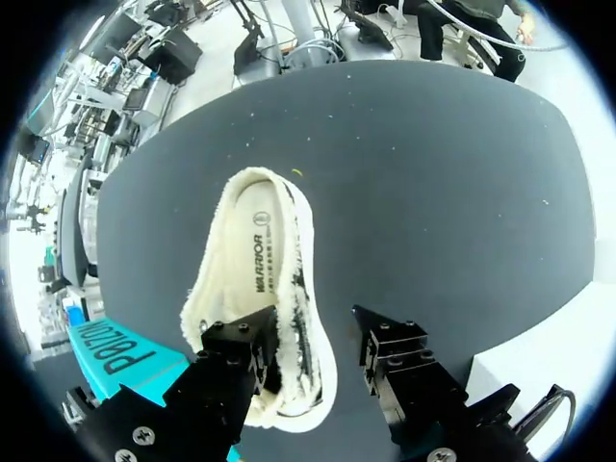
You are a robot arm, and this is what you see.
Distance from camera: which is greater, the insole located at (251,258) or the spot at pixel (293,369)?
The insole located at (251,258) is further away.
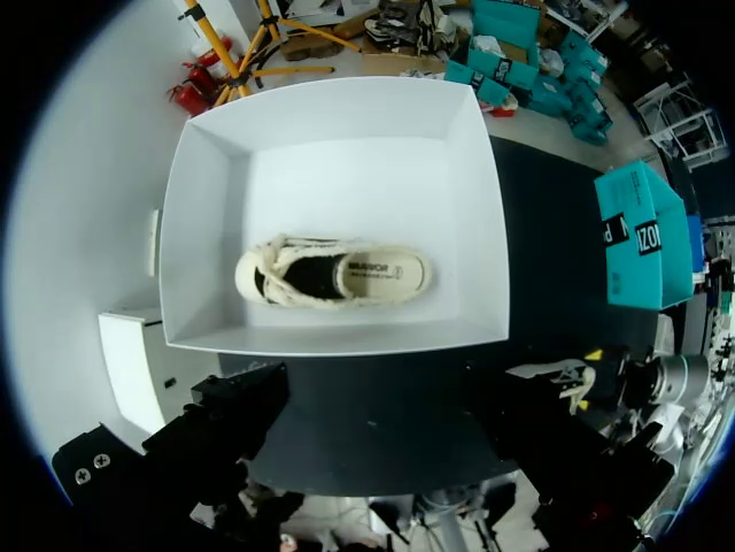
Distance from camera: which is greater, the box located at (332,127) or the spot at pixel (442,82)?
The box located at (332,127) is further away.
